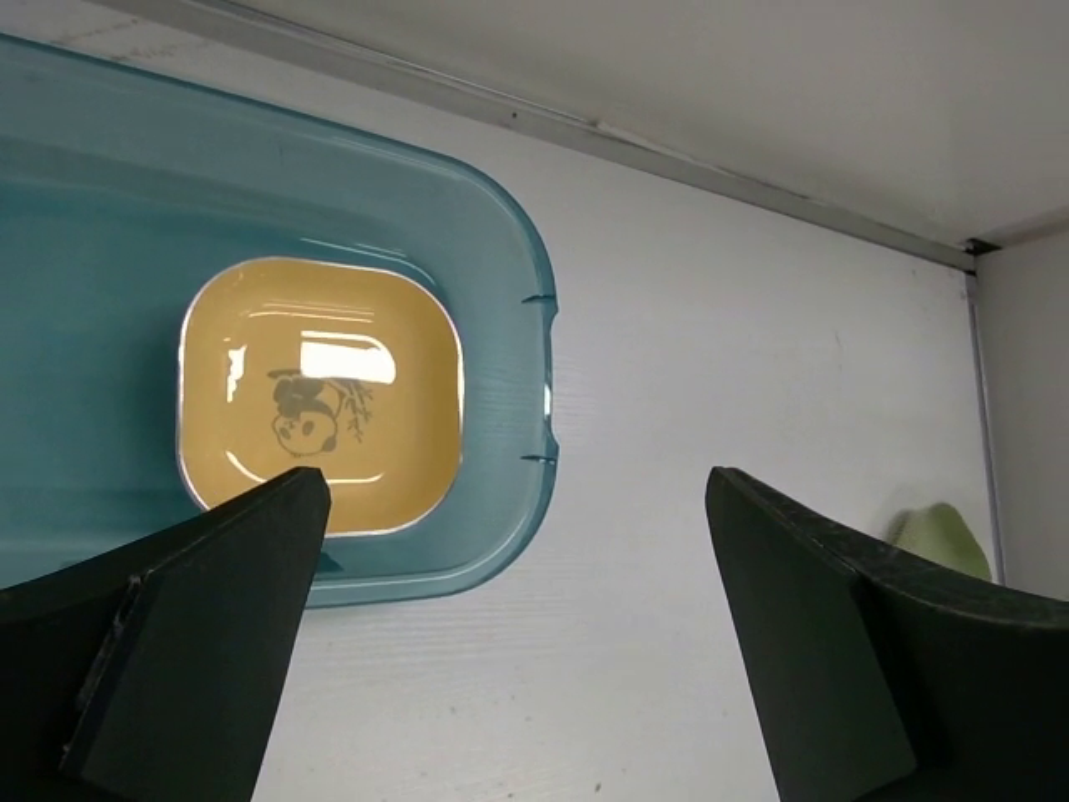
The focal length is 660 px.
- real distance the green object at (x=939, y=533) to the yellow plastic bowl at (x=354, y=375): 0.65 meters
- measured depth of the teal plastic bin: 0.37 meters
